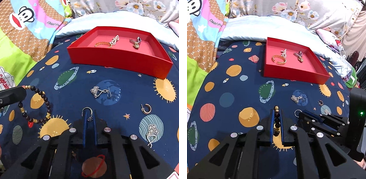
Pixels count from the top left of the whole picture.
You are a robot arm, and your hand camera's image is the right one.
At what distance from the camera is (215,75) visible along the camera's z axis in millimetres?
214

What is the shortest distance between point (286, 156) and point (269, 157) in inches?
1.52

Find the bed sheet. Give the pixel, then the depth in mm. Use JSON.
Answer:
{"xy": [233, 96], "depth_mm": 193}

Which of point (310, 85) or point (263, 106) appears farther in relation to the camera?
point (310, 85)

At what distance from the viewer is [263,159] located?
0.412 feet

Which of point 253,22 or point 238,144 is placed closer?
point 238,144

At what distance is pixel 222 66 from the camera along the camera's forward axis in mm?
243

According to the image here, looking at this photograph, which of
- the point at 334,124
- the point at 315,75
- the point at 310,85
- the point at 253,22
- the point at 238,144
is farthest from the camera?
the point at 253,22

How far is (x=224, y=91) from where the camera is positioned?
0.19m

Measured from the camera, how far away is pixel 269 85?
24.3cm

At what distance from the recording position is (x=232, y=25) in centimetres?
42.4

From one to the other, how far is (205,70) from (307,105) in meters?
0.40

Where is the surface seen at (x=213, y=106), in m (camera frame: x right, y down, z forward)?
(-0.153, 0.041, 0.162)

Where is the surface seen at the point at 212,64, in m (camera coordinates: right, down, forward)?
(-0.260, -0.100, 0.260)

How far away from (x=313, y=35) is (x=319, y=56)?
2.151ft

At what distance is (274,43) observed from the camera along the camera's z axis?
38.7 centimetres

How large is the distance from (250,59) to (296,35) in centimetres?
48.6

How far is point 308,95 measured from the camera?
256mm
